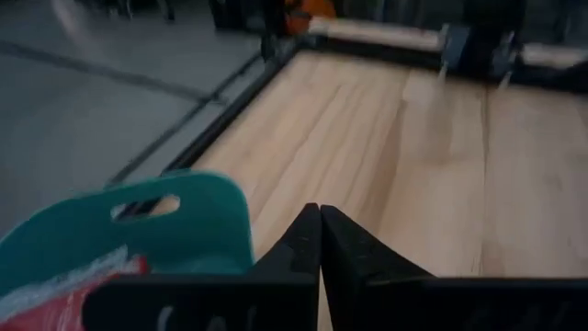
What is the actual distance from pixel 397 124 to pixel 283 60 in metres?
0.290

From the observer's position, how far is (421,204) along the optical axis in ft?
1.207

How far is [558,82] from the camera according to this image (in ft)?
1.701

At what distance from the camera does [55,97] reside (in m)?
2.215

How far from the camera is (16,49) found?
2872 mm

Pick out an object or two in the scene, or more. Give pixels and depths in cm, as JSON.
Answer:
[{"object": "red bag", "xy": [63, 294], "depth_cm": 18.1}]

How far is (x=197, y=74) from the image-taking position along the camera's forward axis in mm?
2381

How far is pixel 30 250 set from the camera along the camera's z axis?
0.751 ft

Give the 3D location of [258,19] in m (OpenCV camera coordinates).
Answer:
(-0.366, -1.447, 2.876)

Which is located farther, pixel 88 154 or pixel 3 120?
pixel 3 120

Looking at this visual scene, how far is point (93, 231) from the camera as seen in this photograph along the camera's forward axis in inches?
10.55

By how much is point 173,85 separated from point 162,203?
2151 millimetres

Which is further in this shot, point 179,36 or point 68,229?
point 179,36

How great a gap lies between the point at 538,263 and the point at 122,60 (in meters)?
3.104

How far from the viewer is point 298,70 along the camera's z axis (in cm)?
61.4

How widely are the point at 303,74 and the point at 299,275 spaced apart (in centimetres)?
58.3

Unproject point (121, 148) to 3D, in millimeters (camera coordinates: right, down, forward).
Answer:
(-1050, -121, 1776)

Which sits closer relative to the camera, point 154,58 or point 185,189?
point 185,189
